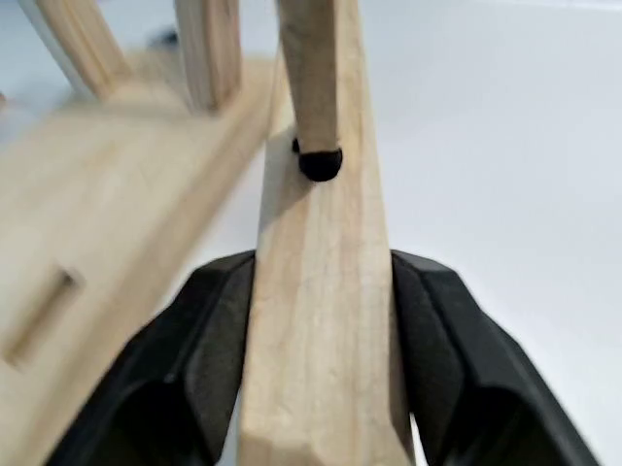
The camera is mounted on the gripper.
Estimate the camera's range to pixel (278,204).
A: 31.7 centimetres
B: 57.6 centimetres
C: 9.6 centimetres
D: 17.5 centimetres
C: 9.6 centimetres
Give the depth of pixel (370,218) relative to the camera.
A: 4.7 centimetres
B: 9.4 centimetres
B: 9.4 centimetres
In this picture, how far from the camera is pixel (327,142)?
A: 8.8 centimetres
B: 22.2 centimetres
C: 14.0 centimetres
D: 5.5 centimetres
A: 8.8 centimetres
